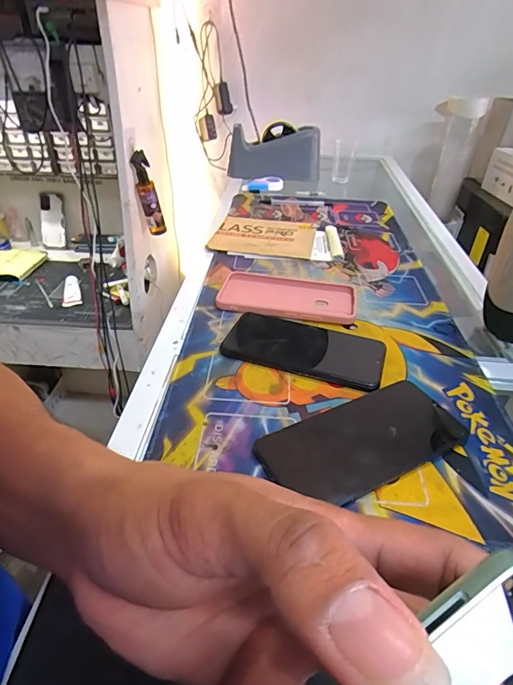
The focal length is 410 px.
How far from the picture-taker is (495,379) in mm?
397

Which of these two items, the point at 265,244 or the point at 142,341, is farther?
the point at 142,341

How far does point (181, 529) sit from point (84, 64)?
871 millimetres

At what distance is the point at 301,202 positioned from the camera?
776 millimetres

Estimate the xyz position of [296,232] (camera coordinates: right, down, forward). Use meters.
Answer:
(0.063, -0.173, 0.653)

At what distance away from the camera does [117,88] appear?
0.701 m

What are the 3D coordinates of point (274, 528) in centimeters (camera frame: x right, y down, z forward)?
(0.4, 4.4, 9.7)

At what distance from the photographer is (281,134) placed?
0.840 metres

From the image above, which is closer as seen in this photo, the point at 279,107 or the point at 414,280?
the point at 414,280

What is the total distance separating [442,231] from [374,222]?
117 mm

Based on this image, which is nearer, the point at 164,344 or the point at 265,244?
the point at 164,344

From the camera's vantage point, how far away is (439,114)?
969 millimetres

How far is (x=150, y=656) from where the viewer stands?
0.149 meters

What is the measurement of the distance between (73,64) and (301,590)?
88.2 cm

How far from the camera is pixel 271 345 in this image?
0.416 meters

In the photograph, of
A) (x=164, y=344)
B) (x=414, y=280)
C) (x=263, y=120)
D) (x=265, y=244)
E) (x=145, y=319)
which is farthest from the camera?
(x=263, y=120)

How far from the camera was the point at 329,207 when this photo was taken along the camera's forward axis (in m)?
0.753

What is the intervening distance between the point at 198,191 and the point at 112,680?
1131mm

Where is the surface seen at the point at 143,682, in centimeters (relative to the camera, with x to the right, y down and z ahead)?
(-5.8, 17.5, 21.3)

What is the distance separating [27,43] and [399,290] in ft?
2.452

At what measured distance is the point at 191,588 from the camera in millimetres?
116

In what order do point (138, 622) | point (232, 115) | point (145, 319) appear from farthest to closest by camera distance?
1. point (232, 115)
2. point (145, 319)
3. point (138, 622)

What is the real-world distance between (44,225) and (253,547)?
1.354 metres
